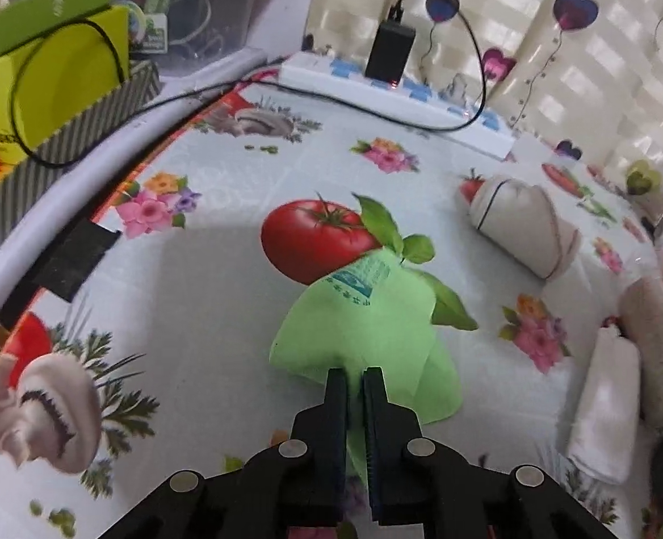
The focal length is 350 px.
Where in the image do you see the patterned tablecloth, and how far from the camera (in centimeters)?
[215, 272], 16.7 centimeters

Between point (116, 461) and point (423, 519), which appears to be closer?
point (423, 519)

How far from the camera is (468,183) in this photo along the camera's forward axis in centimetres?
27.6

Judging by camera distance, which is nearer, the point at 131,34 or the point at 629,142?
the point at 131,34

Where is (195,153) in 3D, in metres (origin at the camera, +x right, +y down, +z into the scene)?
(-0.096, -0.082, 0.224)

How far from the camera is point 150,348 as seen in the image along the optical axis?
0.135 metres

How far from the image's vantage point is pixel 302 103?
311 mm

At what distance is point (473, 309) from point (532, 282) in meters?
0.065

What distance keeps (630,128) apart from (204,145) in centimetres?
55.9

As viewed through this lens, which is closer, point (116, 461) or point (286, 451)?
point (286, 451)

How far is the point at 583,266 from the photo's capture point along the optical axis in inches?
9.64

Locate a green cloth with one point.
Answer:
[368,324]

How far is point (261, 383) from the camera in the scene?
0.137 metres

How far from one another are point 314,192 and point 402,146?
0.117 meters

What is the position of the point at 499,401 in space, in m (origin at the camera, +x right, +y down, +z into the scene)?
(0.083, 0.065, 0.150)

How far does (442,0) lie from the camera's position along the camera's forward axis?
0.316 m

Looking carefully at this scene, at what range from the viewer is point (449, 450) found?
0.073 metres

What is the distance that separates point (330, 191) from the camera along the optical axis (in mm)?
224

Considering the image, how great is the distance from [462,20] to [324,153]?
292 millimetres
